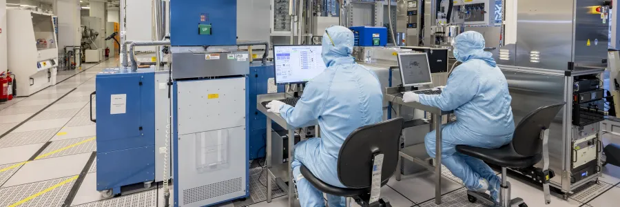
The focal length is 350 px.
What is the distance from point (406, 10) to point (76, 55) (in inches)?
393

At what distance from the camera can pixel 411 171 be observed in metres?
3.21

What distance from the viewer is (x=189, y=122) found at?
7.43 feet

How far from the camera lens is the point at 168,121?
7.45 ft

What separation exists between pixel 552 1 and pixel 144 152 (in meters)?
3.36

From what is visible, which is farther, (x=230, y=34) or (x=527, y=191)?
(x=527, y=191)

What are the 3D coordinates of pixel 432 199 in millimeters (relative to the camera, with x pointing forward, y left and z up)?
(2693, -943, -741)

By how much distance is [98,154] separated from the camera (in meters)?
2.53

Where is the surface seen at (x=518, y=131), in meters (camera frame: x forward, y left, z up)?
(2.04, -1.22, -0.16)

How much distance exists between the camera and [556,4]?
269cm

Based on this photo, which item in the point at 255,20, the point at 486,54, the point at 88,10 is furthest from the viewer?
the point at 88,10

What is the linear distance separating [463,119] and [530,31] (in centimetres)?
118

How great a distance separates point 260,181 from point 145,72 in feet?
4.10

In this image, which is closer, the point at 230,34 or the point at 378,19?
the point at 230,34

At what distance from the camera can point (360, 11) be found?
5.45 m

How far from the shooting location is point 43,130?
4.31 metres

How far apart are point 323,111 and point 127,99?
5.39ft

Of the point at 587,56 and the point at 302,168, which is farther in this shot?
the point at 587,56

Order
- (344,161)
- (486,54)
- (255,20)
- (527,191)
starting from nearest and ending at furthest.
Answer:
(344,161) < (486,54) < (527,191) < (255,20)

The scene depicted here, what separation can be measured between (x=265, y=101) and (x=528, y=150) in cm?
171

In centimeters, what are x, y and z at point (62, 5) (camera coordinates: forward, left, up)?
(1045, 741, 294)

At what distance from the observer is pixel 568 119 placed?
8.83 ft

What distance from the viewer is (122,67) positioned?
2.79 metres
